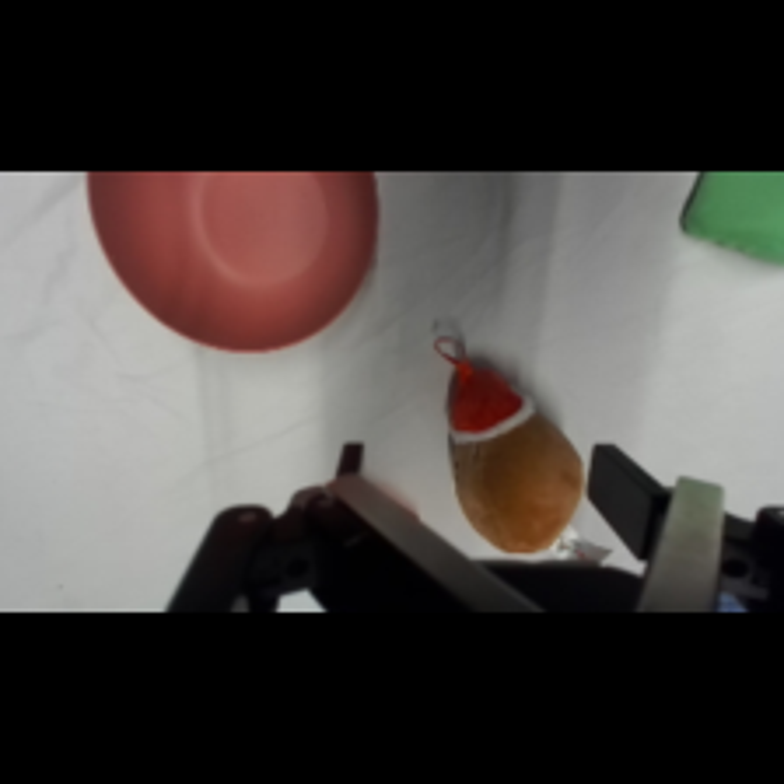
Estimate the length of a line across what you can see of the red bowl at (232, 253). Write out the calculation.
Actual span: about 16.5 cm
Opposite edges: (110, 260), (369, 260)
Span in the image = 369 - 110 = 259 px
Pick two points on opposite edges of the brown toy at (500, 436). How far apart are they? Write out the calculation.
Actual span: about 8.1 cm
Opposite edges: (455, 482), (534, 403)
Span in the image = sqrt((534 - 455)^2 + (482 - 403)^2) = 112 px
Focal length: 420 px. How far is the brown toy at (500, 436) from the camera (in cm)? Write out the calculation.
Distance from the camera = focal length * actual span / span in the image = 420 * 8.1 / 112 = 30.4 cm
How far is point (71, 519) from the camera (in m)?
0.39
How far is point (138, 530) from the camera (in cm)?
39.3
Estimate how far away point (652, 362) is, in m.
0.34
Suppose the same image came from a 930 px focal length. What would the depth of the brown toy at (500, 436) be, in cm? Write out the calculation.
Distance from the camera = focal length * actual span / span in the image = 930 * 8.1 / 112 = 67.3 cm
